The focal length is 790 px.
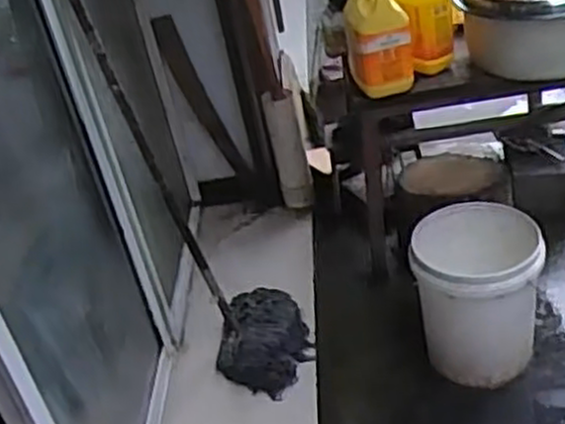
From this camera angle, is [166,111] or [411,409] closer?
[411,409]

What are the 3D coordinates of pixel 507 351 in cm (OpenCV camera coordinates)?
(51.7, 32.0, 179.4)

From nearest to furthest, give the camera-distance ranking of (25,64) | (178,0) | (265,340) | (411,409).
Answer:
(25,64) < (411,409) < (265,340) < (178,0)

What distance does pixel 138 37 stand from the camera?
2.415m

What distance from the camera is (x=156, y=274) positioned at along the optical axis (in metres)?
2.096

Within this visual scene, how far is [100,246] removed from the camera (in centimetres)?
179.9

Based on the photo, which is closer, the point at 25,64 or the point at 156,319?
the point at 25,64

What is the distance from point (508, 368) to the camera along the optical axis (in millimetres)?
1831

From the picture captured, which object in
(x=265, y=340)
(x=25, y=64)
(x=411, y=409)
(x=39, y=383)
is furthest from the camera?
(x=265, y=340)

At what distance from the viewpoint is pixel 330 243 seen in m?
2.613

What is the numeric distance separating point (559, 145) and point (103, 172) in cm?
137.6

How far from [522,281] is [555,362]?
1.064 ft

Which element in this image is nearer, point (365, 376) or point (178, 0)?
point (365, 376)

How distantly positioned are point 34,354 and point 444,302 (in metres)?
0.872

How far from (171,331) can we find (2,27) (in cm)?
97.2

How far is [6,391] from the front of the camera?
1.284 m

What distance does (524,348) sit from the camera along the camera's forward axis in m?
1.828

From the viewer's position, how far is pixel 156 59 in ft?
8.099

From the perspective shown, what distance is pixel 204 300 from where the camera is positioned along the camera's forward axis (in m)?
2.296

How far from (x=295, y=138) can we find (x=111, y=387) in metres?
1.054

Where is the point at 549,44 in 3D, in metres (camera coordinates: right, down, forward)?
(0.657, -0.412, 1.914)

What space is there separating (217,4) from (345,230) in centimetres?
83.0

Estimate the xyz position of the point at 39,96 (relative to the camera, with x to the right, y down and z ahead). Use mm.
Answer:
(-490, -232, 1600)
